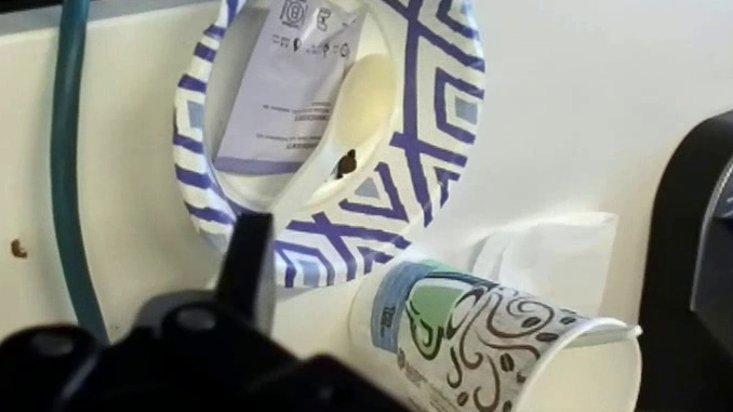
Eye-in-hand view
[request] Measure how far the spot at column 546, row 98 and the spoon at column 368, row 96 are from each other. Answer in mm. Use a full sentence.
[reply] A straight line from the spot at column 546, row 98 to the spoon at column 368, row 96 would be 137 mm long.
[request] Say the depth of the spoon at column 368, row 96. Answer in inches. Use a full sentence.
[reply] The camera sees the spoon at column 368, row 96 at a depth of 13.5 in.
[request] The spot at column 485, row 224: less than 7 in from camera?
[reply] nope
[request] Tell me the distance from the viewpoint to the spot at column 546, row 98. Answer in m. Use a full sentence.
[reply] The estimated depth of the spot at column 546, row 98 from the camera is 0.437 m.
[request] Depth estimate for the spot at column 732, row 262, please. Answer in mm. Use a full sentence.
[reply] The spot at column 732, row 262 appears at a camera distance of 150 mm.
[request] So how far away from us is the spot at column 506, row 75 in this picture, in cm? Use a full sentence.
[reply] The distance from the camera to the spot at column 506, row 75 is 40.9 cm.
